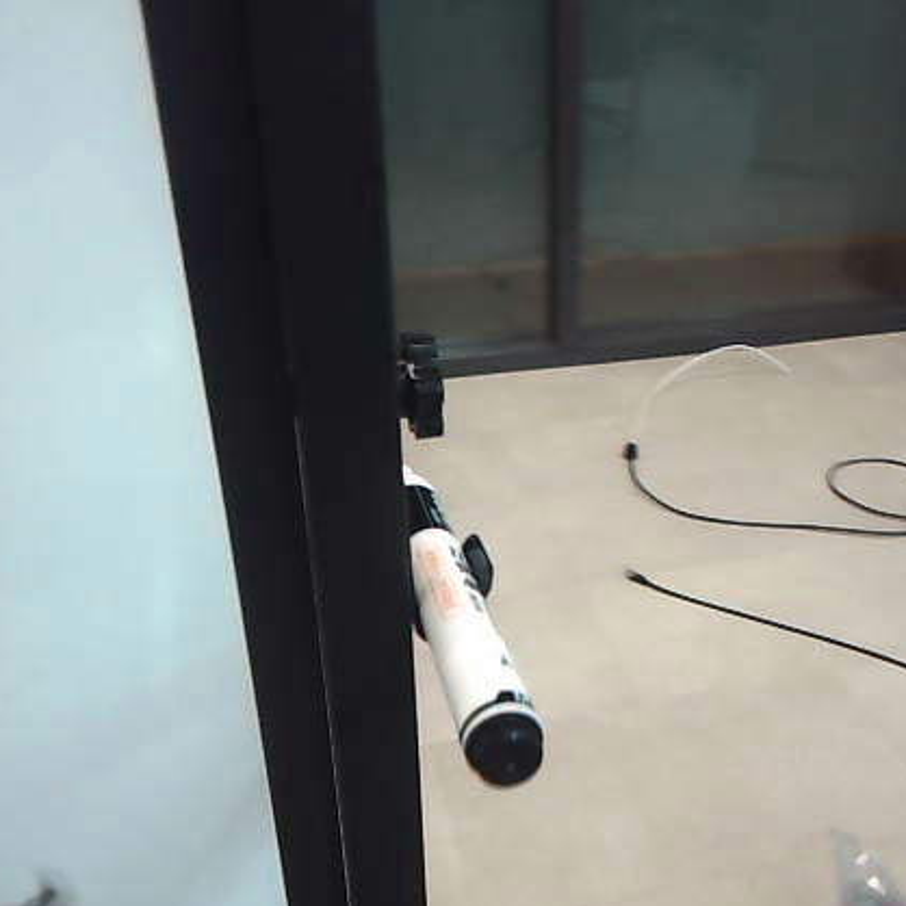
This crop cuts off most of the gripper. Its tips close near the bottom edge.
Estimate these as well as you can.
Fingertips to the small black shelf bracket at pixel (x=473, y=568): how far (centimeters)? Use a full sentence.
The small black shelf bracket at pixel (x=473, y=568) sits 14.3 cm from the gripper's fingertips.
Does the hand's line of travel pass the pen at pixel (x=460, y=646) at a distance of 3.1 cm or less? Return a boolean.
False
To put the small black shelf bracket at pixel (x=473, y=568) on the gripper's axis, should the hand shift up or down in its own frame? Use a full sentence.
In the gripper's frame, the vertical direction toward the small black shelf bracket at pixel (x=473, y=568) is down.
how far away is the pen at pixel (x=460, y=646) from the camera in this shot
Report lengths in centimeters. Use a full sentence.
Along the camera's viewing axis, the pen at pixel (x=460, y=646) is 20.2 cm out.
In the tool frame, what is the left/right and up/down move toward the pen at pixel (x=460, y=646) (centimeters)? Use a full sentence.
Aligning the claw with the pen at pixel (x=460, y=646) in gripper coordinates takes 1.1 cm to the left and 4.7 cm down.
